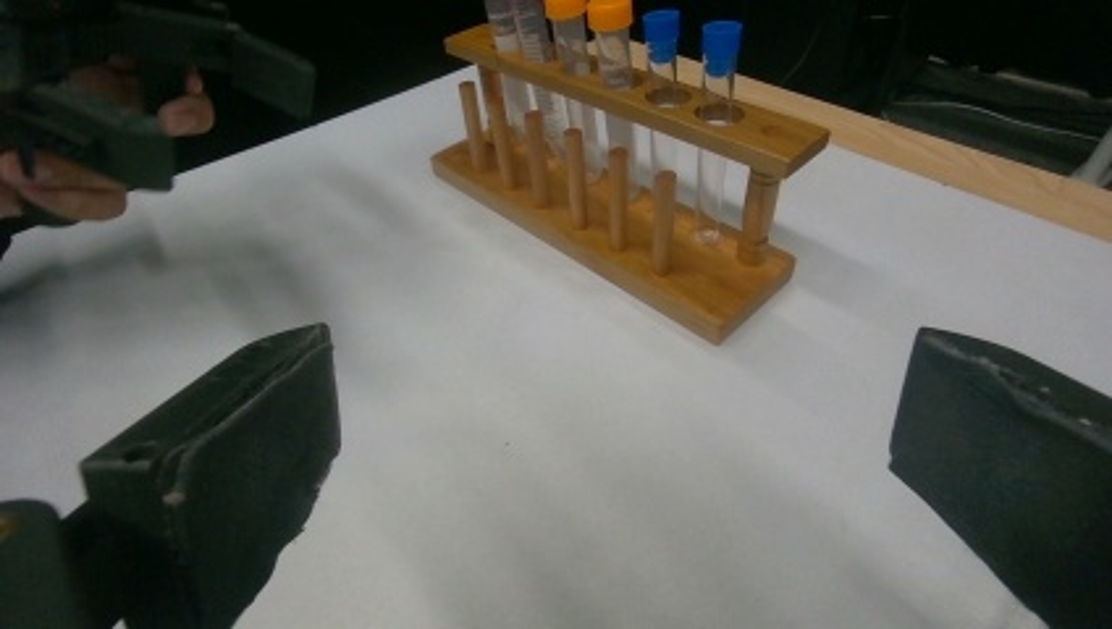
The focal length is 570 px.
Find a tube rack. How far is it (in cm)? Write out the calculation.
Location: (704, 281)
Opposite edges: (585, 264), (645, 73)
Size in the image = √((645 − 585)² + (264 − 73)²) = 200 px
Physical size ≈ 10.3 cm
Distance from the camera = focal length × physical size ÷ size in the image = 570 × 10.3 ÷ 200 = 29.4 cm
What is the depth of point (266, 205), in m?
0.395
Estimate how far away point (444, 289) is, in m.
0.319
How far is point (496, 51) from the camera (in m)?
0.337
